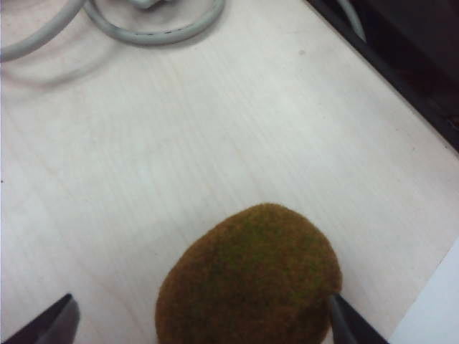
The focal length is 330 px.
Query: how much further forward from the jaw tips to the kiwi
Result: about 6 millimetres
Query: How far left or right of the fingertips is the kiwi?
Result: right 15 millimetres
